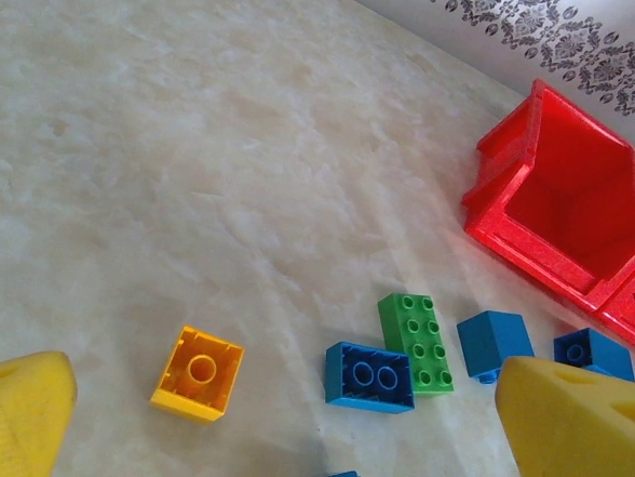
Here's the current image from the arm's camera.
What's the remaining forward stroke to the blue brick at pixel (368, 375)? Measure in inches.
approximately 4.4 in

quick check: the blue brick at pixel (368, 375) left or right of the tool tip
right

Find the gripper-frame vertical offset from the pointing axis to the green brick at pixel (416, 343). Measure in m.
0.113 m down

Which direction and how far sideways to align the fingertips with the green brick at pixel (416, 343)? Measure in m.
0.082 m to the right

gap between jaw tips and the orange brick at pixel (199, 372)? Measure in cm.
approximately 11.8 cm

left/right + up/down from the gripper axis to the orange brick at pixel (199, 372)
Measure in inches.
1.6 in to the left and 3.1 in down

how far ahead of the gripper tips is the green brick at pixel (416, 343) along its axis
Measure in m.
approximately 0.136 m

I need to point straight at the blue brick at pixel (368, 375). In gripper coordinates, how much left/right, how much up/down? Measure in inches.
1.9 in to the right and 4.5 in down

